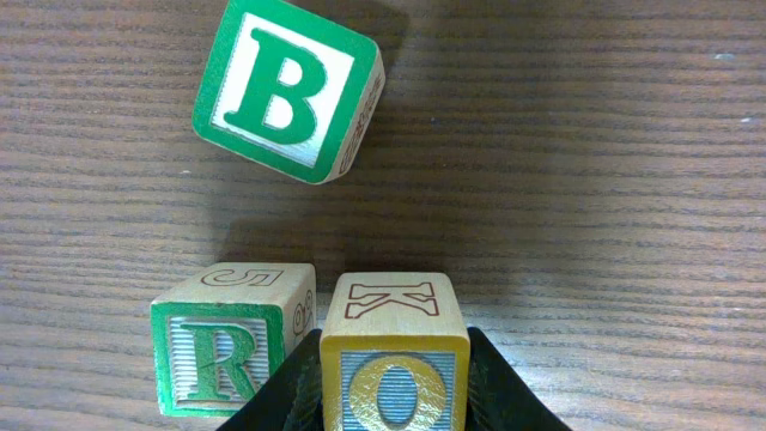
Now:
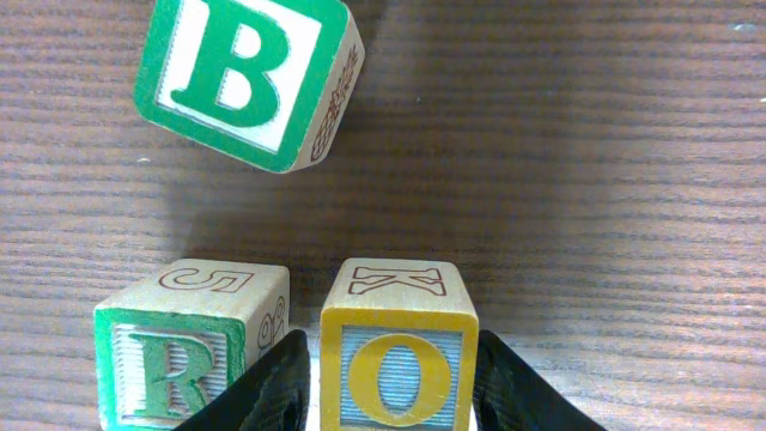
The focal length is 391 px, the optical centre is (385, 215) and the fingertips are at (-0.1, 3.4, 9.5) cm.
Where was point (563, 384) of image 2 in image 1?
[565, 381]
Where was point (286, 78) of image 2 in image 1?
[323, 104]
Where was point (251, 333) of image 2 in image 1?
[287, 319]
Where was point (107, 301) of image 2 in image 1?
[159, 297]
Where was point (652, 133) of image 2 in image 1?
[644, 149]
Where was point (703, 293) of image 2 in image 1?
[694, 296]
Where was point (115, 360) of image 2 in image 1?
[169, 350]
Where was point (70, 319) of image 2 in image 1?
[113, 316]
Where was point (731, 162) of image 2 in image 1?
[717, 175]
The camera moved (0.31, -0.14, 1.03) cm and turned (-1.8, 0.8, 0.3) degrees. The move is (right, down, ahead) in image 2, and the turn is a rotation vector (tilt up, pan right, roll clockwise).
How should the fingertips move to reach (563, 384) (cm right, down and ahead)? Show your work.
Same point in image 1: (565, 381)
Lens distortion: small
With the camera's turn undone = (565, 381) rotated by (1.8, -0.8, -0.3) degrees = (557, 365)
Shift in y = 365 - 384 = -19 px
Pixels from centre = 365 - 215 = 150 px
Depth = (focal length · move down - pixels from centre · move ahead) / shift = (391 · (-0.14) - 150 · 1.03) / (-19) = (-54.74 - 154.5) / (-19) = -209.24 / (-19) = 11.0 cm
Right of the camera = (x - centre x) · depth / focal length = (563 - 385) · 11.0 / 391 = 5.0 cm
Down from the camera = (y - centre y) · depth / focal length = (384 - 215) · 11.0 / 391 = 4.8 cm
Offset = (right, down, depth) - fingertips = (5.0, 4.8, 11.0) - (-0.1, 3.4, 9.5) = (5.1, 1.4, 1.5) cm
Would closing now pinch that exact spot? no
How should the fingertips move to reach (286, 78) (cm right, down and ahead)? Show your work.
Same point in image 1: (323, 104)
Lens distortion: small
With the camera's turn undone = (323, 104) rotated by (1.8, -0.8, -0.3) degrees = (316, 91)
Shift in x = 316 - 286 = 30 px
Pixels from centre = 316 - 385 = -69 px
Depth = (focal length · move right - pixels from centre · move ahead) / shift = (391 · 0.31 - (-69) · 1.03) / 30 = (121.21 - (-71.07)) / 30 = 192.28 / 30 = 6.4 cm
Right of the camera = (x - centre x) · depth / focal length = (286 - 385) · 6.4 / 391 = -1.6 cm
Down from the camera = (y - centre y) · depth / focal length = (78 - 215) · 6.4 / 391 = -2.2 cm
Offset = (right, down, depth) - fingertips = (-1.6, -2.2, 6.4) - (-0.1, 3.4, 9.5) = (-1.5, -5.6, -3.1) cm
Would closing now pinch that exact spot? no
